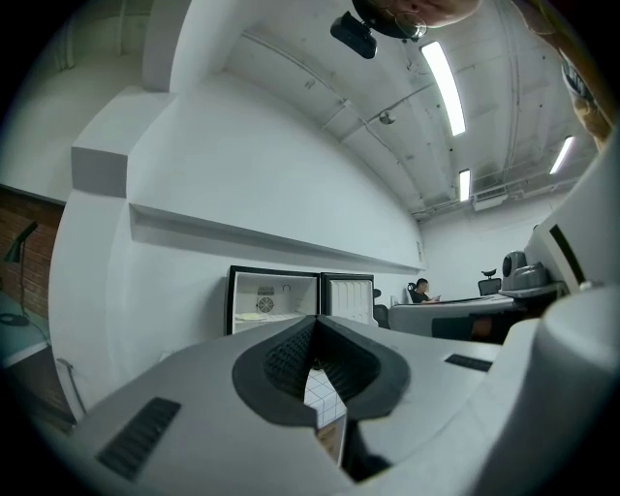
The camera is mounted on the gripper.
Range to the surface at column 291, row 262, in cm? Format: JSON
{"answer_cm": 106.5}
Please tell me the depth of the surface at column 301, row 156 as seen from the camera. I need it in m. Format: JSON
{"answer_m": 1.167}
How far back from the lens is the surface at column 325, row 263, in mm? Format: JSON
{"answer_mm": 1282}
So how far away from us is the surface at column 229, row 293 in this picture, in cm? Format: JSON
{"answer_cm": 47.9}
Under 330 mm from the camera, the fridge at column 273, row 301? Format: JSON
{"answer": false}
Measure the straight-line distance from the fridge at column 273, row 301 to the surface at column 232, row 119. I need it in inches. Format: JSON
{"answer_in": 50.5}
